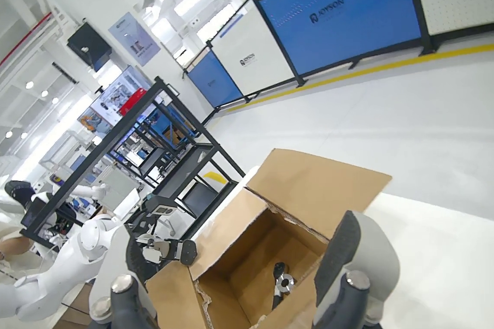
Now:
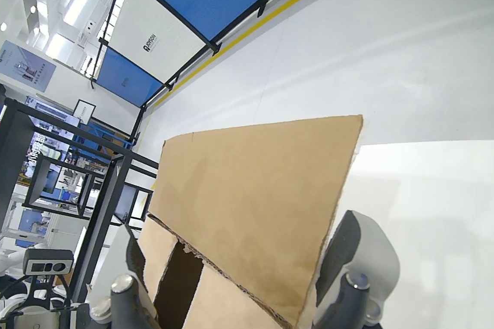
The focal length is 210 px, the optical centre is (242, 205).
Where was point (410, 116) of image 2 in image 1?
[450, 197]
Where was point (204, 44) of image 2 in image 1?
[292, 75]
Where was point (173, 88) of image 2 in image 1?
[250, 102]
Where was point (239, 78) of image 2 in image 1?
[313, 114]
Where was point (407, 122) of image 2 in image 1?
[446, 201]
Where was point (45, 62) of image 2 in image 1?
[153, 42]
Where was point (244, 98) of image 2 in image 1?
[311, 133]
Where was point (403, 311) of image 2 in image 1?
hidden
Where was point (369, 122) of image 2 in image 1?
[413, 190]
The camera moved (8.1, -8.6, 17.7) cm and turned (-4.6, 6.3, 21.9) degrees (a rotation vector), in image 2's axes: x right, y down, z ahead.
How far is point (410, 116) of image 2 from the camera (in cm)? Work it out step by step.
Same point in image 1: (450, 197)
Lens distortion: too large to triangulate
Depth: about 71.1 cm
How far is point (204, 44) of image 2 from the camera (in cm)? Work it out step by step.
Same point in image 1: (292, 75)
Lens distortion: too large to triangulate
Depth: about 219.4 cm
